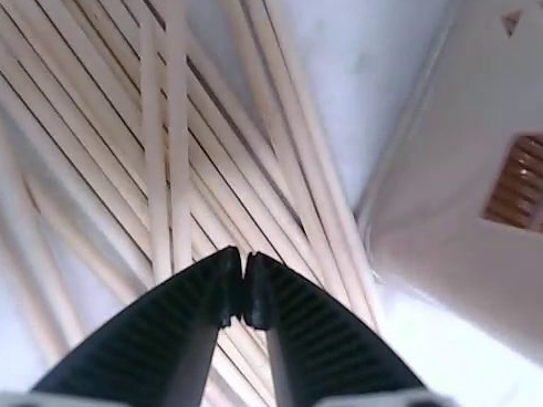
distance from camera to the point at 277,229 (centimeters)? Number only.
16.6
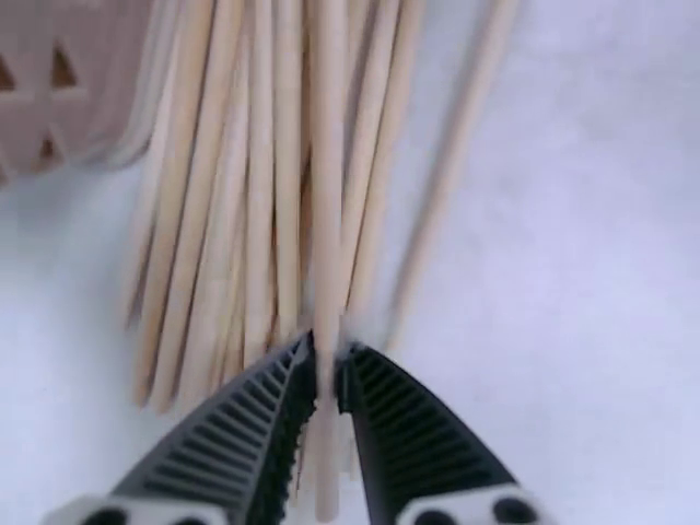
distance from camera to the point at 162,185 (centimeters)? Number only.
13.1
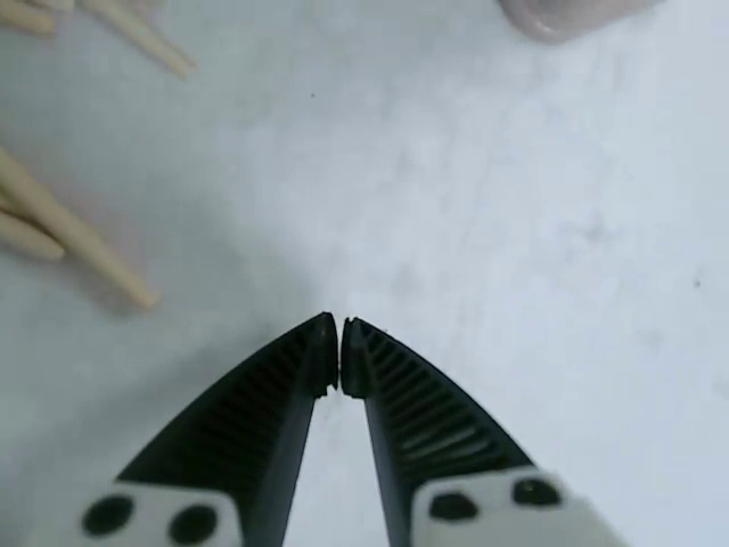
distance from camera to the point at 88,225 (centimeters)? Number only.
14.0
